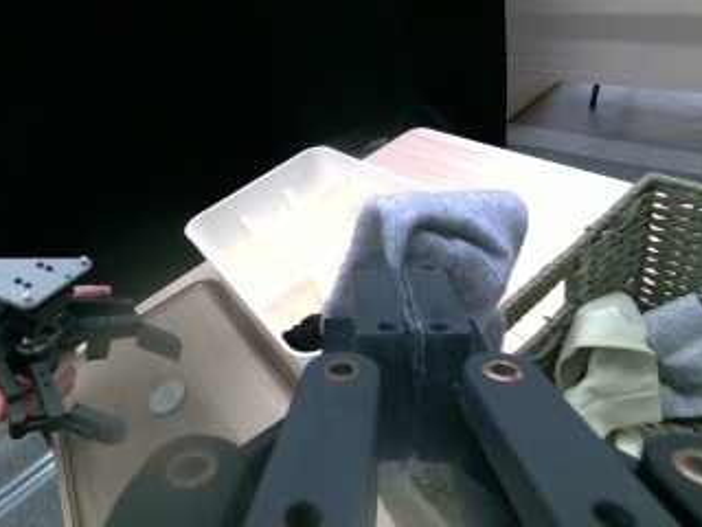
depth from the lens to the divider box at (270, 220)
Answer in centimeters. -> 58.8 centimeters
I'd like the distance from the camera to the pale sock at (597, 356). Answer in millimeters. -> 271 millimeters
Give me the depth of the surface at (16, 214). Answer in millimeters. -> 1111 millimeters
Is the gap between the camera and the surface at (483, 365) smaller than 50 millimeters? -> no
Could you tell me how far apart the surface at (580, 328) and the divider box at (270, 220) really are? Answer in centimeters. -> 39.9 centimeters
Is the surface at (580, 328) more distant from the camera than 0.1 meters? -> yes
